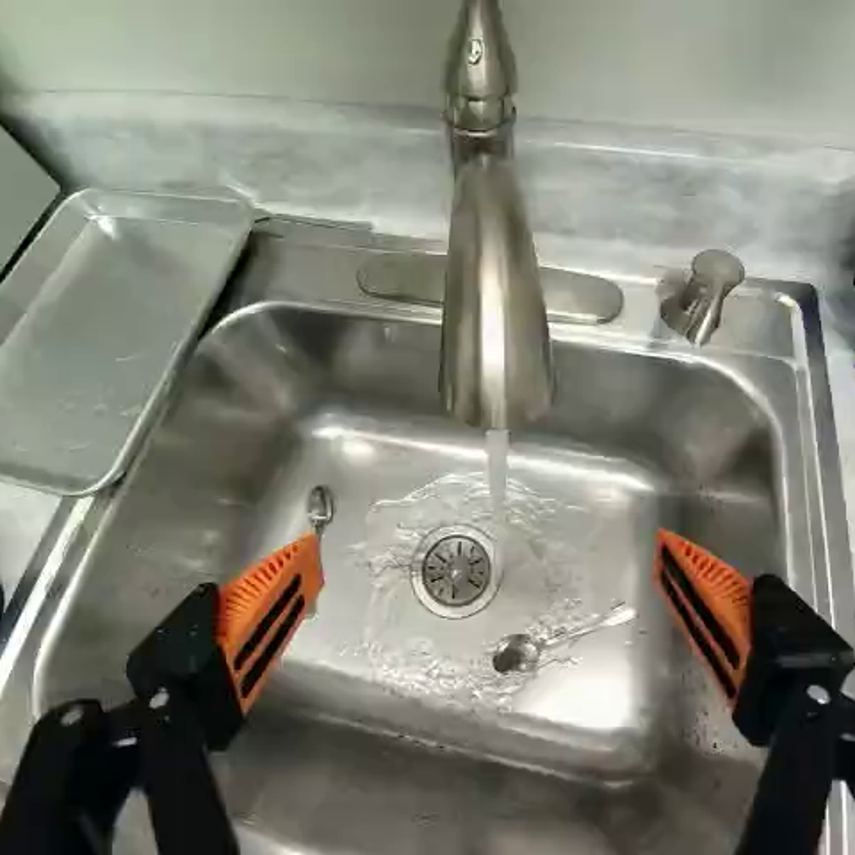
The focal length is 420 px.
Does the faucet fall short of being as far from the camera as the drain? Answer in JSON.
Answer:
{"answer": "yes"}
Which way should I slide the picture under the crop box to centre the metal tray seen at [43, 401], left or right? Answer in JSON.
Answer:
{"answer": "right"}
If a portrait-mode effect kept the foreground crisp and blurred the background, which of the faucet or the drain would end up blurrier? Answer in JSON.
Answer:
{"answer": "the drain"}
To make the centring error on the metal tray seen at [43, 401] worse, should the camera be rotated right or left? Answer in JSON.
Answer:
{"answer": "right"}
